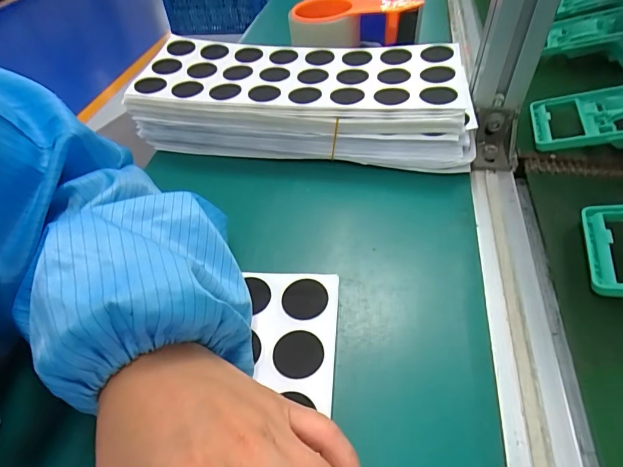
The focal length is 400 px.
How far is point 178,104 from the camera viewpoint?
0.362 meters

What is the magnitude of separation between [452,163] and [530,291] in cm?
12.4

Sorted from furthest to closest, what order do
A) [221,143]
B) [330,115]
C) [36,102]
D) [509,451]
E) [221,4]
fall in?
[221,4] → [221,143] → [330,115] → [36,102] → [509,451]

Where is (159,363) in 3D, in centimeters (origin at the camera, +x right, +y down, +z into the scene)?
(-6.7, 5.7, 17.2)

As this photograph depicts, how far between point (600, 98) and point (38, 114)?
483 millimetres

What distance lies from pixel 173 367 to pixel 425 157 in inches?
10.58

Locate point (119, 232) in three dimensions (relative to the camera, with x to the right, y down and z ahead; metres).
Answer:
(-0.095, -0.001, 0.195)

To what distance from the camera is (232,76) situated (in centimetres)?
38.5

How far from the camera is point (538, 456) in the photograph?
0.208 m

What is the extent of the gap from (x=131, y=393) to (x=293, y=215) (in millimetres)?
242

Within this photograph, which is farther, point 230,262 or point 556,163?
point 556,163

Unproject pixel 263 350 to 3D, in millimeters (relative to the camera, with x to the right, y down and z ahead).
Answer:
(-29, 70, 239)

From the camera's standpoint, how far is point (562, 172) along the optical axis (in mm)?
366

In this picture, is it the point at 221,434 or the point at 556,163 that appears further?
the point at 556,163

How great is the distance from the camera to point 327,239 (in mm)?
382

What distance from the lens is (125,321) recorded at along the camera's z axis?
0.162 metres

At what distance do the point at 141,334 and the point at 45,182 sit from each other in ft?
0.440

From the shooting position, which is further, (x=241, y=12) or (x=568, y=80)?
(x=241, y=12)

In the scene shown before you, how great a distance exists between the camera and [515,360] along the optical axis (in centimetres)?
24.4

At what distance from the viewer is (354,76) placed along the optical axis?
37.0cm

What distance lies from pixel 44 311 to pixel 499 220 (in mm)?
311

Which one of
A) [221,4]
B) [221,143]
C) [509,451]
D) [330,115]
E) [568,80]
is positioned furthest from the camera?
[221,4]

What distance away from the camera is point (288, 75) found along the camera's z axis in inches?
15.13
